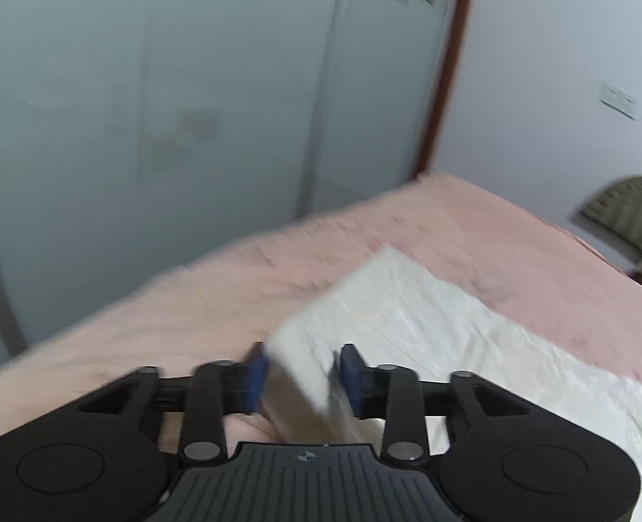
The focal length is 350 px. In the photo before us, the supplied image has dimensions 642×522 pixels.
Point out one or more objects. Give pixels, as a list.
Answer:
- pants (449, 329)

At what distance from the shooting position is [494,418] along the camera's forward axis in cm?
6.7

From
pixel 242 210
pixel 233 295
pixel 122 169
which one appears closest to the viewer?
pixel 233 295

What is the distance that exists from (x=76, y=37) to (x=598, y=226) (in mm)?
1668

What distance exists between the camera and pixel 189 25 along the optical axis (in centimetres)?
40.8

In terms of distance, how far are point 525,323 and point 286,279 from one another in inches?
9.64

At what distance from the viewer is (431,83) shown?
1238mm

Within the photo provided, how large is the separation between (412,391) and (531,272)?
0.409 metres

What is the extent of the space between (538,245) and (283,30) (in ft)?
1.966

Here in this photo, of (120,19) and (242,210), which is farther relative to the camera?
(242,210)

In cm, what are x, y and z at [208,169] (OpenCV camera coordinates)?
(-19.7, -16.2, 57.3)

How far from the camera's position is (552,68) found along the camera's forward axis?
1028 mm

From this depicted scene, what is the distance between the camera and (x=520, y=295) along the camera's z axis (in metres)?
0.350

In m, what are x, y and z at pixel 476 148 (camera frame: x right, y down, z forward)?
(0.687, -0.496, 1.372)

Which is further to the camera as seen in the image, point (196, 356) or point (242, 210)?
point (242, 210)

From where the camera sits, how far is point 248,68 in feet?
1.782

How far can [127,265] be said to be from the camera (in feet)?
1.665

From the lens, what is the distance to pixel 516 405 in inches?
2.98
